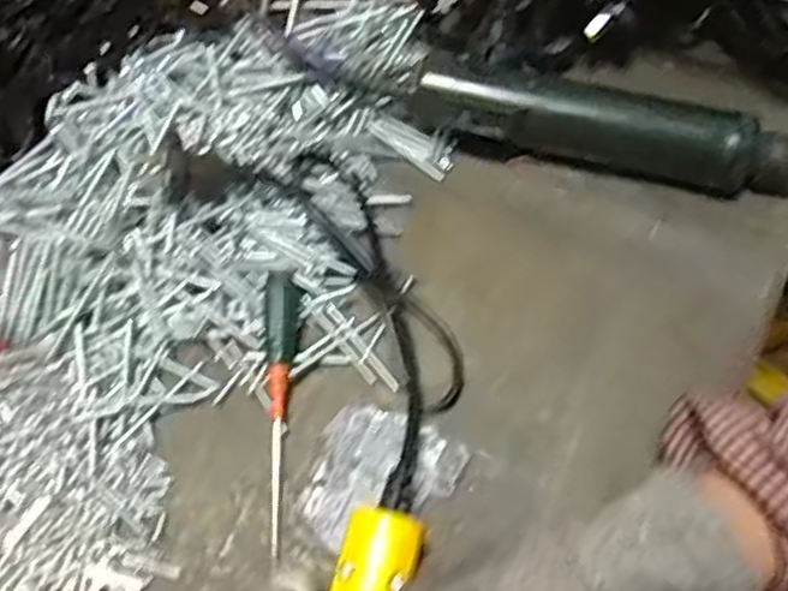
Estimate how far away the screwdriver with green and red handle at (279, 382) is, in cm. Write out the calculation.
Edges: (286, 269), (271, 558)
Real size ≈ 14.3 cm
Size in pixels = √((286 - 271)² + (558 - 269)²) = 289 px
Focal length ≈ 820 px
Depth = focal length · real size / size in pixels = 820 · 14.3 / 289 = 40.6 cm
